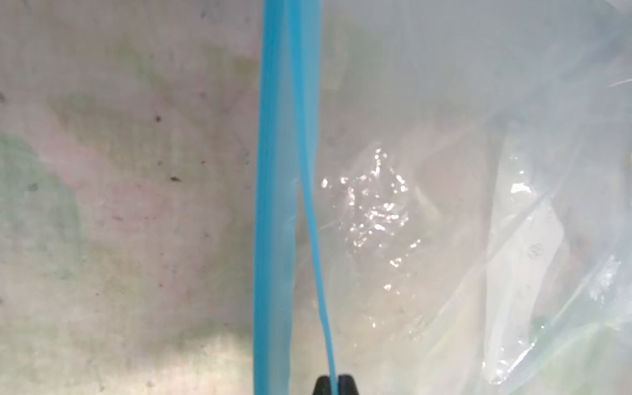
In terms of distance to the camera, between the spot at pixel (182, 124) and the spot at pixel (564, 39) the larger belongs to the spot at pixel (564, 39).
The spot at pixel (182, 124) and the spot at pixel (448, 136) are 119 millimeters apart.
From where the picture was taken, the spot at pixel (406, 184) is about 145 millimeters away.
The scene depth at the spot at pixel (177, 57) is 108 millimeters.
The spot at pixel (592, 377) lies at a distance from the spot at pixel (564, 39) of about 243 millimeters.
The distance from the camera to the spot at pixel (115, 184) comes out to 104 millimeters.
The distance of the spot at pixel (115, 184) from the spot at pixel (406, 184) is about 116 millimeters.
